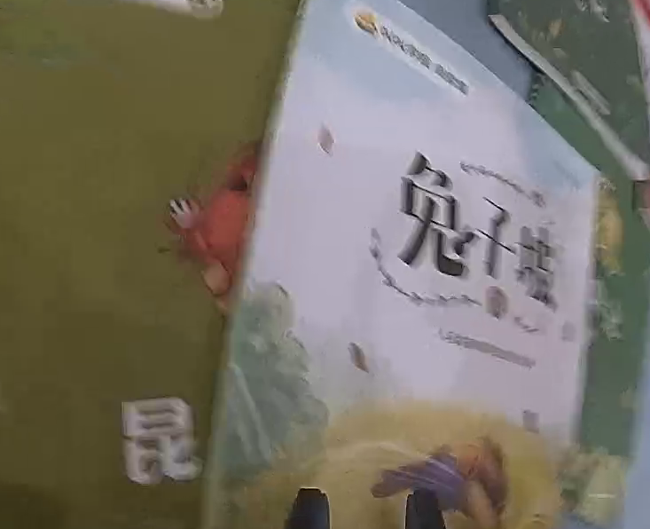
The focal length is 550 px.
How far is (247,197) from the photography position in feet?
0.420

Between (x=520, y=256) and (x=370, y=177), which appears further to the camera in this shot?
(x=520, y=256)

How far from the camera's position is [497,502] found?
17.8 cm

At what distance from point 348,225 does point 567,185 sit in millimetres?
138

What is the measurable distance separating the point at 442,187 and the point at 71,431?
13.1cm

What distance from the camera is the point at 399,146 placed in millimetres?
164

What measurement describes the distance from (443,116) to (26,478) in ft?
0.533

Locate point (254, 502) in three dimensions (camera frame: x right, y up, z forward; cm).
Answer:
(-1.7, -5.5, 11.9)

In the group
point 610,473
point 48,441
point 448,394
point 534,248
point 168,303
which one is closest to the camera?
point 48,441

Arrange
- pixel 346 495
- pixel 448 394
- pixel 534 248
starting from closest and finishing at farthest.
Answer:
1. pixel 346 495
2. pixel 448 394
3. pixel 534 248

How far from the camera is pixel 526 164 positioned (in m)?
0.211

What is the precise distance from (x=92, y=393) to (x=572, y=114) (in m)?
0.246

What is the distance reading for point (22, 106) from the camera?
0.312 ft

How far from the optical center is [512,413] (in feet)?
0.622

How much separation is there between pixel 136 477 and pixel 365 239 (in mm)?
86

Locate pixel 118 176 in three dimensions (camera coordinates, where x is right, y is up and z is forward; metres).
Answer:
(-0.043, 0.020, 0.108)

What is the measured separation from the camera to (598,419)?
24.4 centimetres

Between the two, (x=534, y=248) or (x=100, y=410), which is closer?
(x=100, y=410)

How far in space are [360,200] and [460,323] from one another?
5.5 cm

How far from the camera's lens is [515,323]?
0.195 metres

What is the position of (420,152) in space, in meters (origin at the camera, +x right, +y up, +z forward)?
(0.030, 0.036, 0.170)

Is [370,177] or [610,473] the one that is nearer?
[370,177]

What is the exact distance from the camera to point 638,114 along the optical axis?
0.297 m
